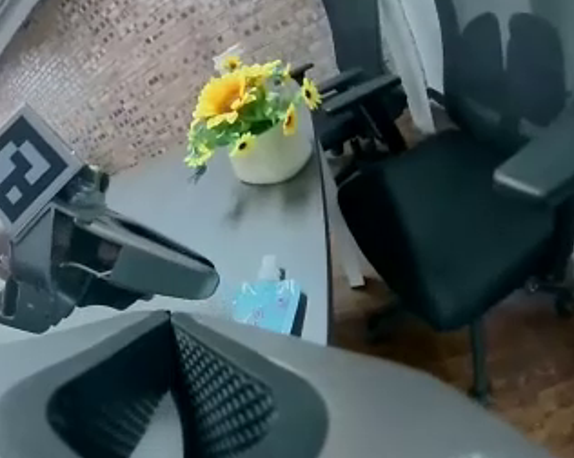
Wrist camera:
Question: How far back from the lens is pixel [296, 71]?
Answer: About 142.5cm

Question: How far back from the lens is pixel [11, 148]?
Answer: About 10.5cm

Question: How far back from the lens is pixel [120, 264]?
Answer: About 16.0cm

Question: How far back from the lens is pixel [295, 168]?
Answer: About 39.3cm

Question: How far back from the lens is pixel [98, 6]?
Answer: About 135.7cm

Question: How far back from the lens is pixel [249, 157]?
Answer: About 37.2cm

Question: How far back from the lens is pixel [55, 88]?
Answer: About 178.1cm

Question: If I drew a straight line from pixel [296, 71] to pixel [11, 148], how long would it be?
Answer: About 157.1cm

